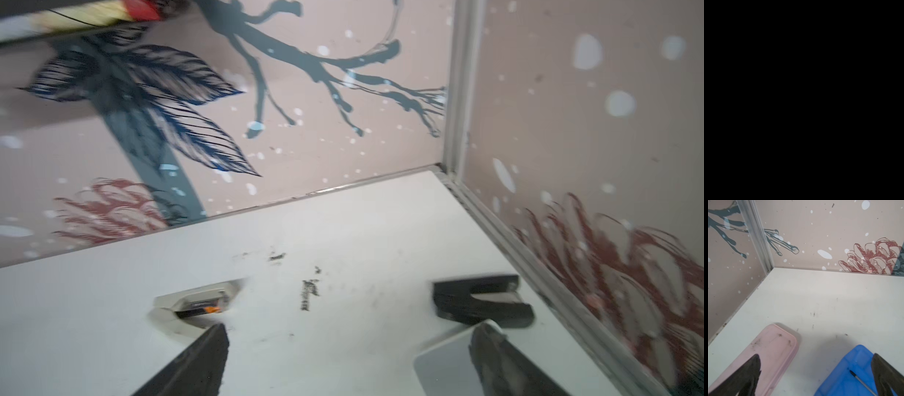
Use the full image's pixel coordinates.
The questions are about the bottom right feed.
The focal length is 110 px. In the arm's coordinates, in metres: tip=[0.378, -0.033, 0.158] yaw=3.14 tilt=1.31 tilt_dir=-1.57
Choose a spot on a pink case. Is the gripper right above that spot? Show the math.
Pink case: pixel (776, 351)
Going straight down, the gripper lands at: (817, 384)
Gap right in the picture ≈ -0.081 m
Gap up in the picture ≈ 0.057 m
Picture right, in the arm's axes = (cos(yaw), sin(yaw)) = (cos(3.14), sin(3.14)) = (-1.000, 0.002)
Picture up, in the arm's axes = (-sin(yaw), cos(yaw)) = (-0.002, -1.000)
Move = gap right × picture right + gap up × picture up = -0.081 × (-1.000, 0.002) + 0.057 × (-0.002, -1.000) = (0.081, -0.057) m
New position = tip + move = (0.378, -0.033) + (0.081, -0.057) = (0.459, -0.090) m
Distance to move = √(0.081² + (-0.057)²) = 0.099 m
Lined up (within 0.02 m)? 0.099 ≥ 0.02, so no
